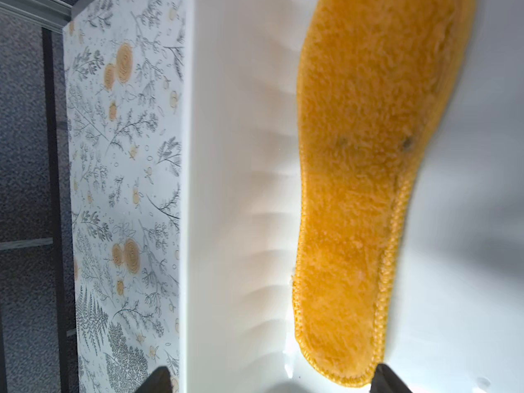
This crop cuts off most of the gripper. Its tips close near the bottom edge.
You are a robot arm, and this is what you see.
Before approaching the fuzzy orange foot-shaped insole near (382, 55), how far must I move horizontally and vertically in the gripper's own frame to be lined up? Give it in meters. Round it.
Right: 0.05 meters, up: 0.09 meters

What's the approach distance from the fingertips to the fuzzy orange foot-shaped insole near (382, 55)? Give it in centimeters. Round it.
8 centimeters

